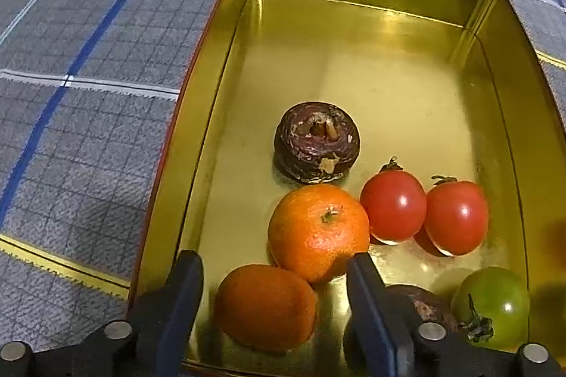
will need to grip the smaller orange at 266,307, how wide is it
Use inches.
The smaller orange at 266,307: about 1.4 inches.
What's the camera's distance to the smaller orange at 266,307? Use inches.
About 4.5 inches from the camera.
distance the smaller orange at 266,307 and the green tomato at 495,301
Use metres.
Straight line: 0.090 metres.
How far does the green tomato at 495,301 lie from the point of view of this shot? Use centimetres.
Maybe 11.6 centimetres.
